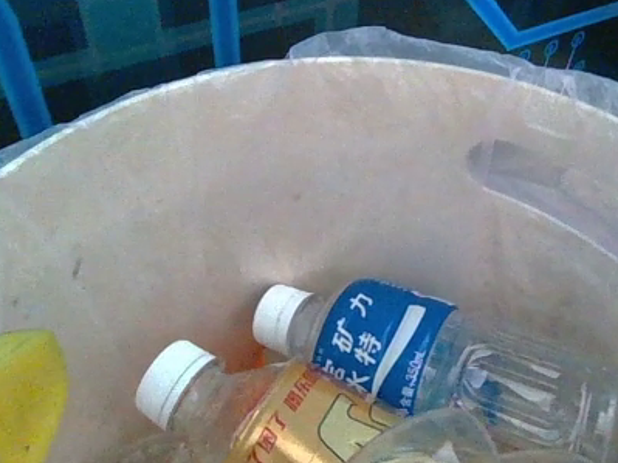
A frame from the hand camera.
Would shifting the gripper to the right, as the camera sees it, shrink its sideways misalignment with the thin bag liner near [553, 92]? Yes
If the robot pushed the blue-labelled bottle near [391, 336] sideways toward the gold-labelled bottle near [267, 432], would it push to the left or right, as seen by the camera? Left
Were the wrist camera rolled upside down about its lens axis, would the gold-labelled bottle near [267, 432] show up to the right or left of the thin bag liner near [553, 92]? Right
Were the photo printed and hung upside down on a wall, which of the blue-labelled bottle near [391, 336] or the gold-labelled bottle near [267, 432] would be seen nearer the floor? The blue-labelled bottle
